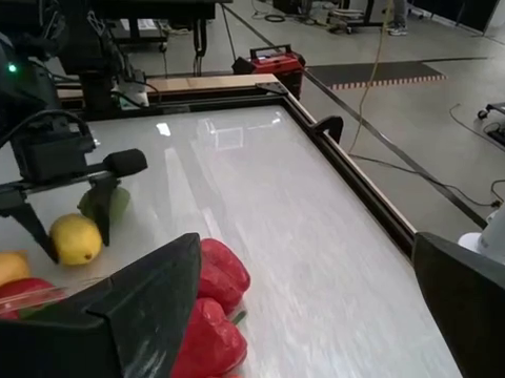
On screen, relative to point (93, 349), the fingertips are higher.
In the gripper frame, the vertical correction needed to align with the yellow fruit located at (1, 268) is 130 mm down.
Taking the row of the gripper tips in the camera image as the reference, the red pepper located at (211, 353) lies below it.
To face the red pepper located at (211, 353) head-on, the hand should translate 61 mm to the left and 166 mm down.
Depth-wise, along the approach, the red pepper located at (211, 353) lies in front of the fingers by 119 mm.
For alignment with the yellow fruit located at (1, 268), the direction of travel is left.
